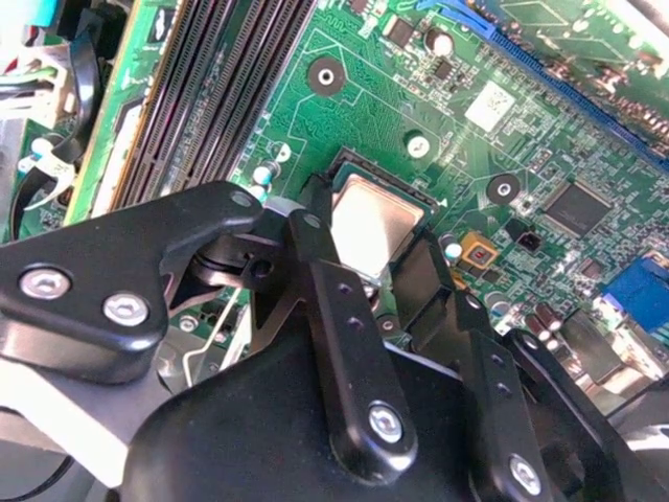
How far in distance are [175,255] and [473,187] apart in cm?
11.0

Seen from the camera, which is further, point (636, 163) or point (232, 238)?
point (636, 163)

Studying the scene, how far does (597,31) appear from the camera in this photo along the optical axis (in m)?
0.07

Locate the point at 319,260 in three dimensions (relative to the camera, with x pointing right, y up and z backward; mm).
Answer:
(-3, -3, -94)

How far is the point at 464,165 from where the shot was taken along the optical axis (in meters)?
0.15

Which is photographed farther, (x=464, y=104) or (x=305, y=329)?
(x=464, y=104)

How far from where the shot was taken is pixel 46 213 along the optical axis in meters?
0.16

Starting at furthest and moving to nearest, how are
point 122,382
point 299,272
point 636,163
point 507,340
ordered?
point 636,163, point 507,340, point 299,272, point 122,382

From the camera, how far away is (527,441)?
0.08 meters

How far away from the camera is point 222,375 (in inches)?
2.55

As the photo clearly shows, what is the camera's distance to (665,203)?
0.504ft

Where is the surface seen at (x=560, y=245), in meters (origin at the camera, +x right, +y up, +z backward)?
(0.090, 0.001, -0.163)

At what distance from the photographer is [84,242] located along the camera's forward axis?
0.07 metres

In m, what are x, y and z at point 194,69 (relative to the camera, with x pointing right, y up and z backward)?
(-0.043, 0.055, -0.127)

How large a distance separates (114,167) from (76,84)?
1.22 inches

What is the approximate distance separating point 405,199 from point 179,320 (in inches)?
4.39

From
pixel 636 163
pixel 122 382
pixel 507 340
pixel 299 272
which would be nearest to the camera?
pixel 122 382

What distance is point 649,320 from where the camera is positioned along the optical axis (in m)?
0.15

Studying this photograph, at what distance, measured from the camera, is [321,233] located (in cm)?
10.7

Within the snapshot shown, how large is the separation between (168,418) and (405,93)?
0.12 m

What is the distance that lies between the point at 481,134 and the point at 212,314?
127 mm

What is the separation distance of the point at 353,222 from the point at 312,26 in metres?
0.07

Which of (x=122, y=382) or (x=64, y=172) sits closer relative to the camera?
(x=122, y=382)
